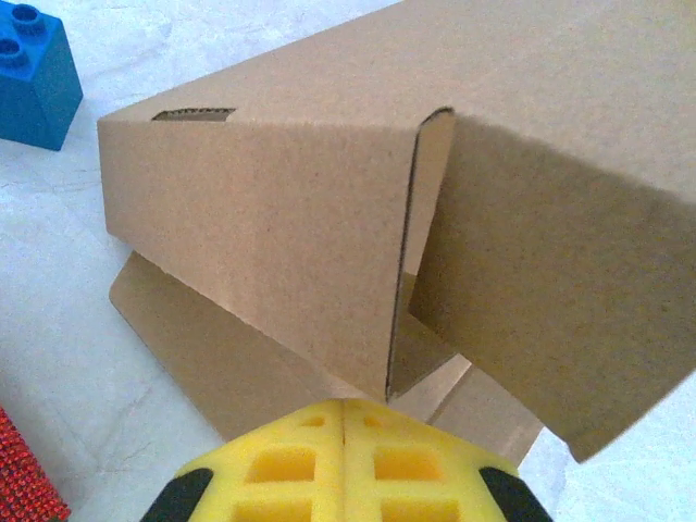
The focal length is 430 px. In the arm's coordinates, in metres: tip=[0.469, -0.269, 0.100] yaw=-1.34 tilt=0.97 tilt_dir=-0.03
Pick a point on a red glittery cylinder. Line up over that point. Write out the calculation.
Red glittery cylinder: pixel (29, 497)
Spot straight below the gripper: (345, 424)
Error right in the picture ~ -0.068 m
Error up in the picture ~ -0.014 m
Picture right, in the arm's axes = (cos(yaw), sin(yaw)) = (cos(-1.34), sin(-1.34)) = (0.229, -0.973)
Picture up, in the arm's axes = (-sin(yaw), cos(yaw)) = (0.973, 0.229)
Move = error right * picture right + error up * picture up = -0.068 * (0.229, -0.973) + (-0.014) * (0.973, 0.229) = (-0.029, 0.063) m
Target = tip + move = (0.469, -0.269) + (-0.029, 0.063) = (0.440, -0.206) m
Distance to move = sqrt((-0.029)**2 + 0.063**2) = 0.069 m
Lined up before moving (within 0.02 m)? 0.069 >= 0.02, so no
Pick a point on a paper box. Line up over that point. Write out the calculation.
Paper box: pixel (516, 135)
Spot straight below the gripper: (345, 424)
Error right in the picture ~ -0.002 m
Error up in the picture ~ 0.025 m
Picture right, in the arm's axes = (cos(yaw), sin(yaw)) = (cos(-1.34), sin(-1.34)) = (0.229, -0.973)
Picture up, in the arm's axes = (-sin(yaw), cos(yaw)) = (0.973, 0.229)
Move = error right * picture right + error up * picture up = -0.002 * (0.229, -0.973) + 0.025 * (0.973, 0.229) = (0.024, 0.008) m
Target = tip + move = (0.469, -0.269) + (0.024, 0.008) = (0.493, -0.261) m
Distance to move = sqrt(0.024**2 + 0.008**2) = 0.025 m
Lined up before moving (within 0.02 m)? 0.025 >= 0.02, so no
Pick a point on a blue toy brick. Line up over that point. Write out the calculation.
Blue toy brick: pixel (39, 82)
Spot straight below the gripper: (345, 424)
Error right in the picture ~ -0.095 m
Error up in the picture ~ 0.110 m
Picture right, in the arm's axes = (cos(yaw), sin(yaw)) = (cos(-1.34), sin(-1.34)) = (0.229, -0.973)
Picture up, in the arm's axes = (-sin(yaw), cos(yaw)) = (0.973, 0.229)
Move = error right * picture right + error up * picture up = -0.095 * (0.229, -0.973) + 0.110 * (0.973, 0.229) = (0.085, 0.118) m
Target = tip + move = (0.469, -0.269) + (0.085, 0.118) = (0.554, -0.151) m
Distance to move = sqrt(0.085**2 + 0.118**2) = 0.145 m
Lined up before moving (within 0.02 m)? 0.145 >= 0.02, so no
